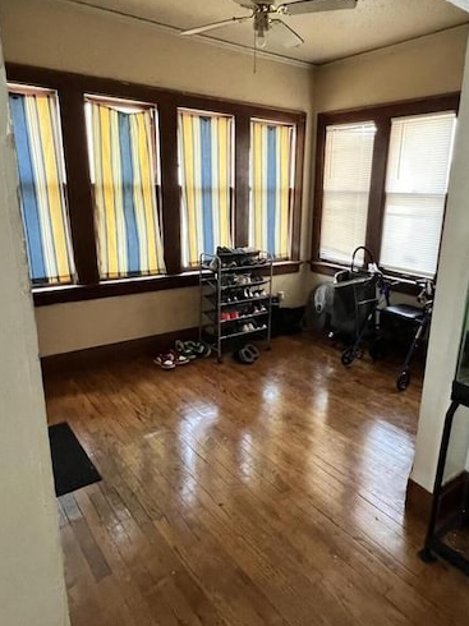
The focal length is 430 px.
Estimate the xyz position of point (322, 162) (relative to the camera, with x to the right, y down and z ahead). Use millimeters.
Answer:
(953, -1597, 4481)

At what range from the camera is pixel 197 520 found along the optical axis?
2050mm

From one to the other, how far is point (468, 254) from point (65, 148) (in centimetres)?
294

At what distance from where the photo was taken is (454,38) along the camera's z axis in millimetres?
3131

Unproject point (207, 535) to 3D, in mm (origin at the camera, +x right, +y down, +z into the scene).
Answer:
(-107, 985, 1959)

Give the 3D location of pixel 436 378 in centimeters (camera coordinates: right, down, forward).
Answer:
(89, 29, 182)

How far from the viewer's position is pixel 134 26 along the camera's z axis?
3.35 meters

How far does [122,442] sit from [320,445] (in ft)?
3.92

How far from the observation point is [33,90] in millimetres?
3179

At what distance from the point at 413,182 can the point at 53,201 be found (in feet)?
9.78

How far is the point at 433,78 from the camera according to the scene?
3.32m

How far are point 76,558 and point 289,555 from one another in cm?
89

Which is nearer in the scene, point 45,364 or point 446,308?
point 446,308

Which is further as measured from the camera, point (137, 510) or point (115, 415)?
point (115, 415)

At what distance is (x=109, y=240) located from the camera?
12.1ft

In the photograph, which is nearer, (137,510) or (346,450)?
(137,510)

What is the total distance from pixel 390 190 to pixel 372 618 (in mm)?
3363

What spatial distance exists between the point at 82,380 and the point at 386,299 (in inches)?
105

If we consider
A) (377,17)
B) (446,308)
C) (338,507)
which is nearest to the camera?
(446,308)

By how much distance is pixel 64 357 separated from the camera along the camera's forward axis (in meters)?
3.64

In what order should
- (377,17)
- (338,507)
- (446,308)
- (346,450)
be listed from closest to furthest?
(446,308) < (338,507) < (346,450) < (377,17)

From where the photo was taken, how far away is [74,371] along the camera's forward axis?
3.69 metres

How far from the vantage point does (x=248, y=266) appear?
394 cm
